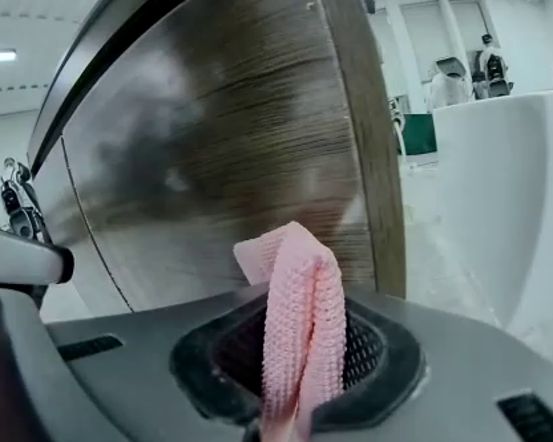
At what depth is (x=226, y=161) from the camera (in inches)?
4.70

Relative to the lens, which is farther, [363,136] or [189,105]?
[189,105]

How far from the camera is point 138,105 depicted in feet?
0.423

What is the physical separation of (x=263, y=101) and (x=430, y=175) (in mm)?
1960

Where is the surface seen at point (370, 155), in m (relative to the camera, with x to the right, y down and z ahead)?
(0.046, -0.031, 0.088)

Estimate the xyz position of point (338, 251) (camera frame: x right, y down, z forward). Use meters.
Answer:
(0.036, 0.019, 0.117)

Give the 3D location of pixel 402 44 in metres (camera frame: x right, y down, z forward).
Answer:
(2.028, -2.844, 2.104)

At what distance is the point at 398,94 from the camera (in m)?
2.607

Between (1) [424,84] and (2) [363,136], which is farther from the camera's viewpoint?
(1) [424,84]

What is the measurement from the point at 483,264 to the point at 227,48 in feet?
2.667

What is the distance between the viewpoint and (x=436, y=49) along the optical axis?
1.945 m

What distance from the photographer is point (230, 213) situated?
135mm

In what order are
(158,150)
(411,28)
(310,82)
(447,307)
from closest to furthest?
1. (310,82)
2. (158,150)
3. (447,307)
4. (411,28)

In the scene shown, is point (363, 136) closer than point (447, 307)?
Yes

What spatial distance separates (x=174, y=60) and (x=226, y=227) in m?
0.121

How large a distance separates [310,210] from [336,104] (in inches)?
2.31

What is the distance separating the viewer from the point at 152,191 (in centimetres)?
15.6

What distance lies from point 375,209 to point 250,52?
4.33 inches

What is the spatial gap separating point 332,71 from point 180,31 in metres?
0.109

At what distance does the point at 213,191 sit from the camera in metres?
0.133

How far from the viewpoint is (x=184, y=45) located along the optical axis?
0.096m

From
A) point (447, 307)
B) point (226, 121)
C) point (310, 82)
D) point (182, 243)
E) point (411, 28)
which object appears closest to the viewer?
point (310, 82)

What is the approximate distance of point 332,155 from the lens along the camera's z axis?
95mm
